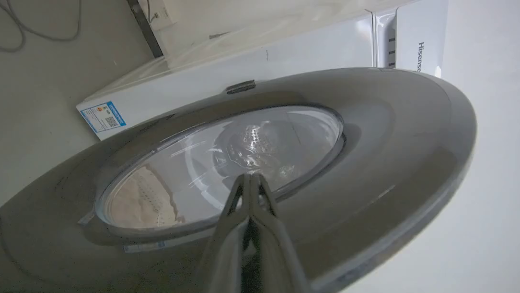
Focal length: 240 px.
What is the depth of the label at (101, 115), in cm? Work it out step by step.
Actual size ≈ 6.7 cm
Opposite edges: (98, 104), (106, 130)
Size in the image = √((106 − 98)² + (130 − 104)²) = 27 px
Depth = focal length × actual size ÷ size in the image = 240 × 6.7 ÷ 27 = 59.6 cm
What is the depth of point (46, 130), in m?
0.54
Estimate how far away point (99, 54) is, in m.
0.71
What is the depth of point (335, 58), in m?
0.50
